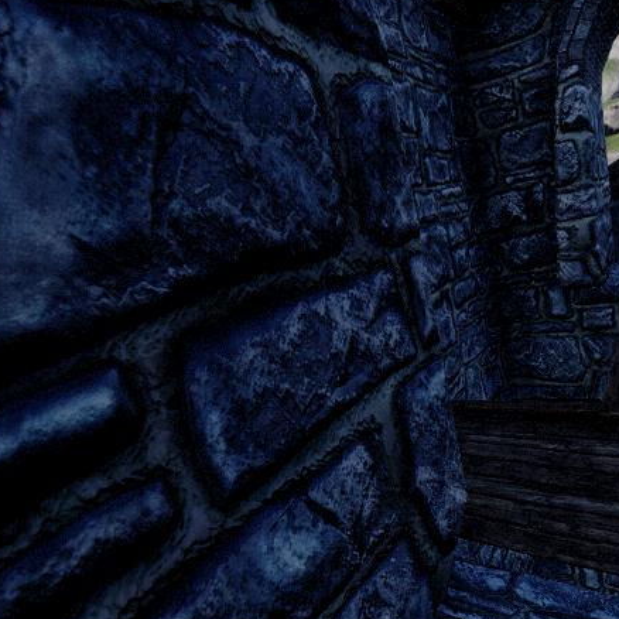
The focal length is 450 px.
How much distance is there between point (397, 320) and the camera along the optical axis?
1.68 metres

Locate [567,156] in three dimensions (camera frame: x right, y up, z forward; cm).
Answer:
(353, 207, 627)

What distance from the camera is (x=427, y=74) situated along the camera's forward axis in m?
6.22

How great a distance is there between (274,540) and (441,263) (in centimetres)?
544

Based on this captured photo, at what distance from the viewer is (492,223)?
7.24 metres

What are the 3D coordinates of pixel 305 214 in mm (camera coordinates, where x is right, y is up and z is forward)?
(-9, 268, 1318)

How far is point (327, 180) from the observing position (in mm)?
1415

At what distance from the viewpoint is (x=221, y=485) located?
38.9 inches

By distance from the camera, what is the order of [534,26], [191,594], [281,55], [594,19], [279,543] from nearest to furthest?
[191,594] < [279,543] < [281,55] < [594,19] < [534,26]

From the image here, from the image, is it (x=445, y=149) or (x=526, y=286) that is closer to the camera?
(x=445, y=149)

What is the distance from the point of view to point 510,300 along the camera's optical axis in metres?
7.37

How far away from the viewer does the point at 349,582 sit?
51.4 inches

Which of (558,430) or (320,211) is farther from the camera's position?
(558,430)

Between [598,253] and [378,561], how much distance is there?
649 centimetres

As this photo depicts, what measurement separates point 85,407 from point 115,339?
0.13 meters

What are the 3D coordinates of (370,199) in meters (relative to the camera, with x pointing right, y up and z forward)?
(0.22, 0.38, 1.61)

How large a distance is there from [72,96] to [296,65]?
0.71m

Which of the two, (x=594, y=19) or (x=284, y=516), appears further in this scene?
(x=594, y=19)

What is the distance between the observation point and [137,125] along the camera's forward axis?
934 mm

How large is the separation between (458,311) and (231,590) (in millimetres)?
5909

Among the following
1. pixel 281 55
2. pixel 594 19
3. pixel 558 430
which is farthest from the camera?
pixel 594 19

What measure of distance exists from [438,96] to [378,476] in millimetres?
6277

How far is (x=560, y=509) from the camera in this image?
7.00 ft
